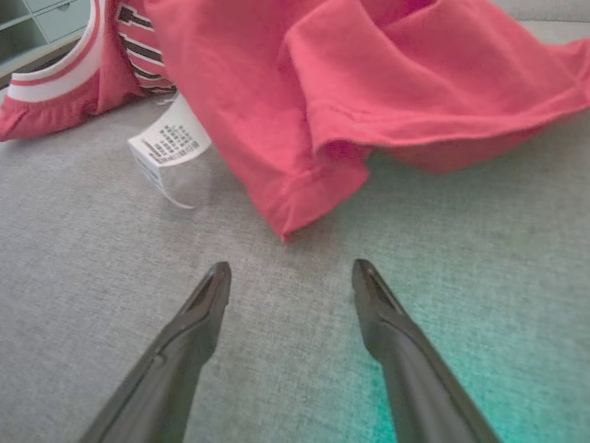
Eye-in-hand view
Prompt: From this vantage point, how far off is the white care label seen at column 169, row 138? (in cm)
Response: 13.4

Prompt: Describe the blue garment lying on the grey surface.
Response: The garment on the grey surface is red, not blue.

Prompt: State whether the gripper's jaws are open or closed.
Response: The gripper's jaws are open, with a gap between them.

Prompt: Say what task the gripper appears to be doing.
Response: It seems to be handling a piece of clothing, perhaps to pick it up or fold it.

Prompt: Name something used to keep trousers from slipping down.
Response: A belt

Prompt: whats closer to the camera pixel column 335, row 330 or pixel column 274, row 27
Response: pixel column 335, row 330

